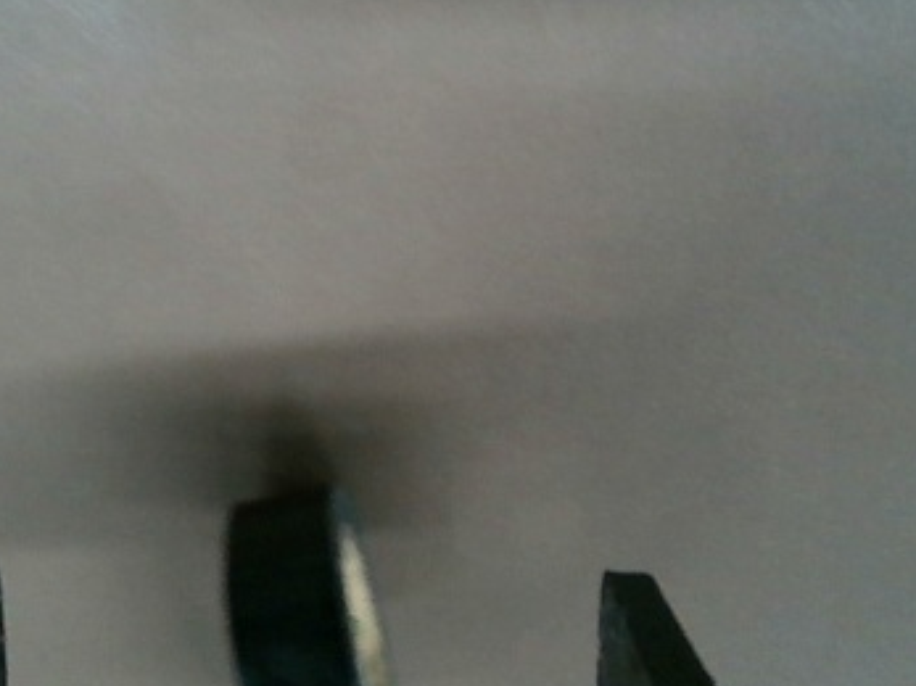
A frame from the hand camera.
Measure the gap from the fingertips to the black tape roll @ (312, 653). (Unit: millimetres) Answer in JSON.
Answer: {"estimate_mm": 9}
